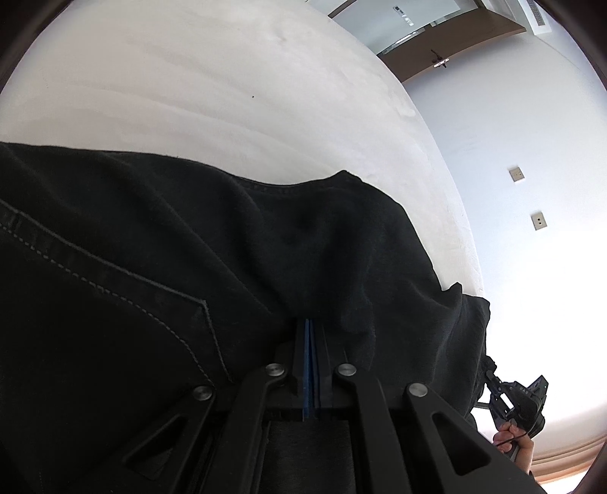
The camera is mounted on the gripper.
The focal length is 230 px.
Can you tell how far the stitched back pocket at 113,288 is from the camera? -> ~6.8 centimetres.
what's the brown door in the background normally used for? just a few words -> getting in and out of a room
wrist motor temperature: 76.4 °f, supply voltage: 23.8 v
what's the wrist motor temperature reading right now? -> the wrist motor temperature is 76.4 °f.
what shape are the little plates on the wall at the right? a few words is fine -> small and roughly square
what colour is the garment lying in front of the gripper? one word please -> black
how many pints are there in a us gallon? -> there are 8 pints in a us gallon.
